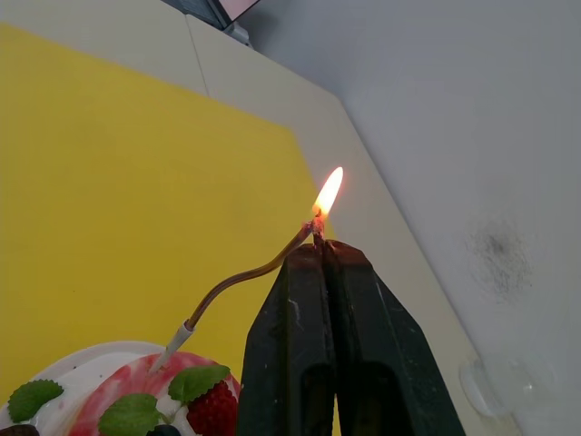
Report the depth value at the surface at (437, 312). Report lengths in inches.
Approx. 20.8 in.
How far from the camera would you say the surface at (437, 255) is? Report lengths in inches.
Approx. 24.0 in.
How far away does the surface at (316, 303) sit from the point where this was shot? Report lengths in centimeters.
Approx. 6.8 cm.
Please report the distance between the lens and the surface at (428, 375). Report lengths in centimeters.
Approx. 6.0 cm.
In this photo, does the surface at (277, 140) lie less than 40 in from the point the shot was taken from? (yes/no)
Yes.
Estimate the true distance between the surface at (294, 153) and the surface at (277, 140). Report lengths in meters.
Approx. 0.030 m.
